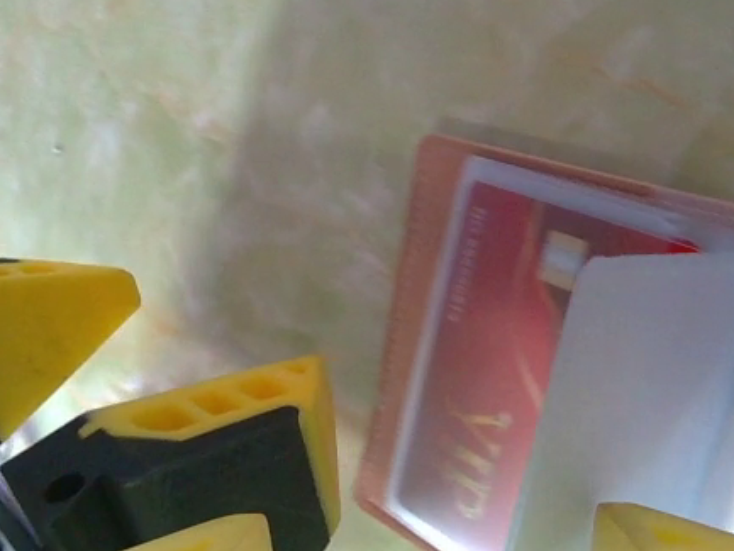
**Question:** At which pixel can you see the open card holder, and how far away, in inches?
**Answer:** column 417, row 297, 6.8 inches

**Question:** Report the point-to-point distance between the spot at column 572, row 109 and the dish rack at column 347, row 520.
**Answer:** I don't see the dish rack anywhere in the frame.

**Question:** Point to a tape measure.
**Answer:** I can't answer that: there isn't a tape measure in the photo.

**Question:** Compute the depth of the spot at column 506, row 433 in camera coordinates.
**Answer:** 6.2 inches

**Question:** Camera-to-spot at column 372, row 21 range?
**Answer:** 7.0 inches

